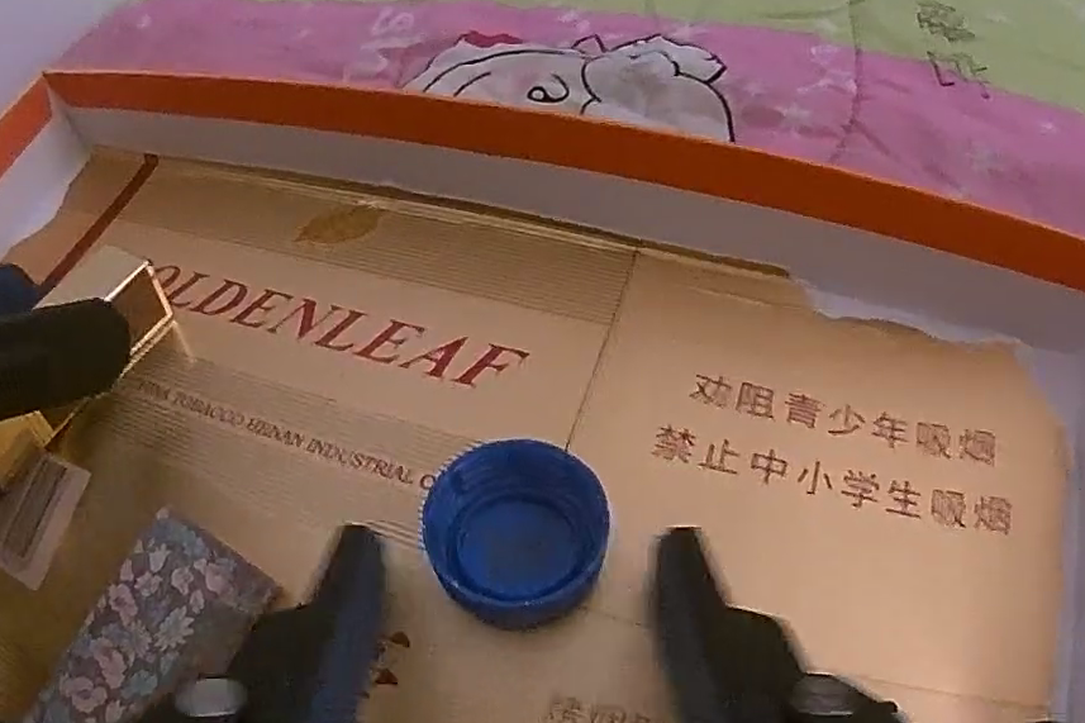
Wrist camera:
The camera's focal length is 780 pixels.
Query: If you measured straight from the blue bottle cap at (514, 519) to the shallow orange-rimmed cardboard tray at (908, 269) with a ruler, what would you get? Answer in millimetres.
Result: It's about 96 mm.
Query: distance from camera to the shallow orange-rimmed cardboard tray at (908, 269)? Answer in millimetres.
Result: It's roughly 150 mm from the lens.
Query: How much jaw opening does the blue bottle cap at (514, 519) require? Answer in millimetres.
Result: Probably around 30 mm.
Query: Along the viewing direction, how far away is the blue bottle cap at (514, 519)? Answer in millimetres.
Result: Looks like 129 mm.
